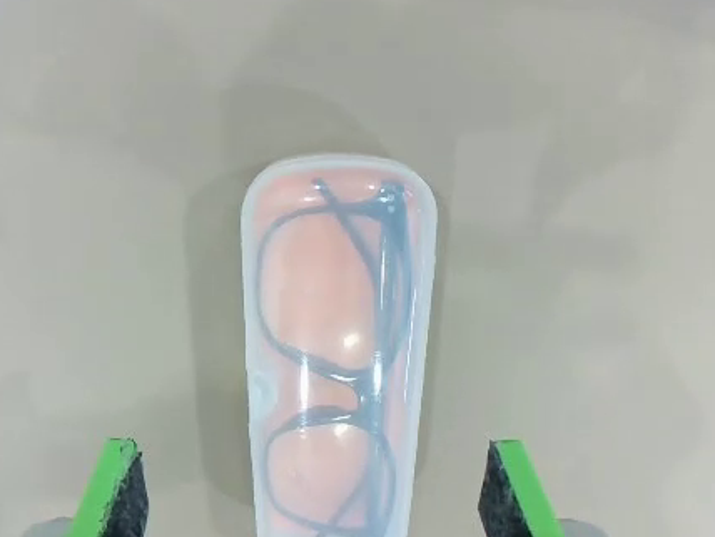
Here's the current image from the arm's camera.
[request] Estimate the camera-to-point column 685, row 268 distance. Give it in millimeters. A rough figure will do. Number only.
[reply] 237
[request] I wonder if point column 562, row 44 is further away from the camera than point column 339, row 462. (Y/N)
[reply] N
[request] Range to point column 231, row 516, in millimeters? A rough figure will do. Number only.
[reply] 238
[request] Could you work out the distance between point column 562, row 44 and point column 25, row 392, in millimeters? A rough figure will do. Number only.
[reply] 238
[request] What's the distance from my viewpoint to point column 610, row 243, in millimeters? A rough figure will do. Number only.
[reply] 226
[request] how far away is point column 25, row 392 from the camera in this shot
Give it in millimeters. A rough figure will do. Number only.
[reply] 206
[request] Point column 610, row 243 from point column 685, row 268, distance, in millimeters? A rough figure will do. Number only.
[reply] 44
